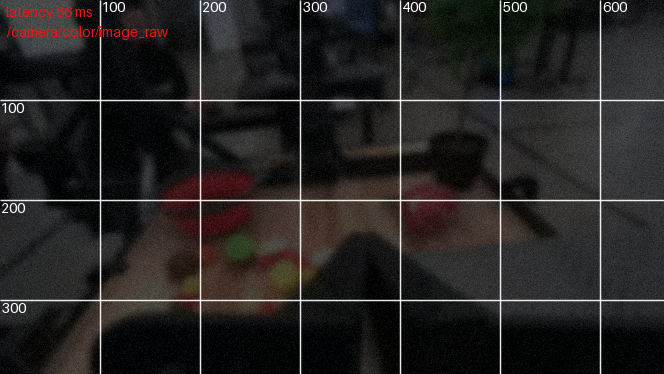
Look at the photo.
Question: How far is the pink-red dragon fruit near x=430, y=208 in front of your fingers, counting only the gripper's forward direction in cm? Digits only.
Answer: 39

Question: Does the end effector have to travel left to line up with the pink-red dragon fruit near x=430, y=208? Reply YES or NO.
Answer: NO

